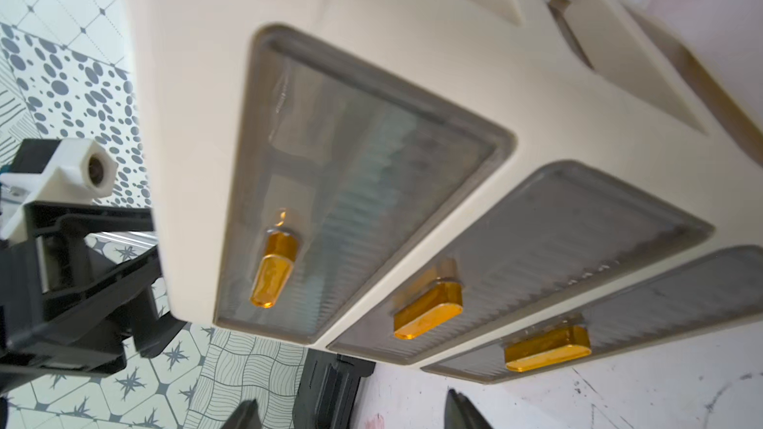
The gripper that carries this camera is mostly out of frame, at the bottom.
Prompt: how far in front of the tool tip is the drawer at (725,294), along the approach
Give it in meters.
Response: 0.040 m

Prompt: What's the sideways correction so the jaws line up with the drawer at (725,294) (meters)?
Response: 0.143 m to the right

